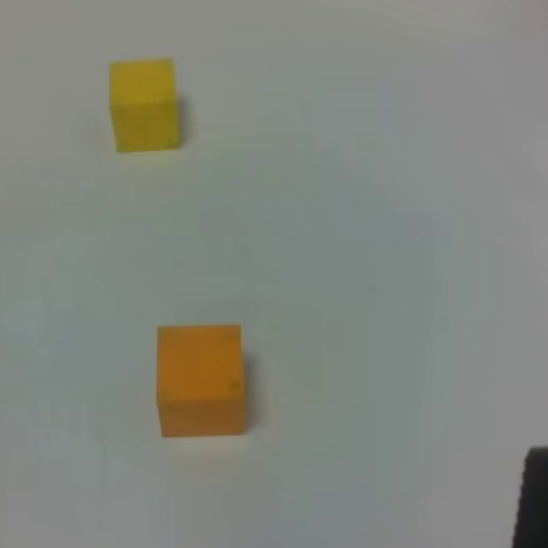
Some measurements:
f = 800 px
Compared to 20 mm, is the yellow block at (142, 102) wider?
Yes

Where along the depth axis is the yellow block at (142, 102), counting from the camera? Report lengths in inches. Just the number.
19.2

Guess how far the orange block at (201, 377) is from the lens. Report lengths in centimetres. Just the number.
36.9

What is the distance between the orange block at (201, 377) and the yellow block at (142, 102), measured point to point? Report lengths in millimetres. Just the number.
198

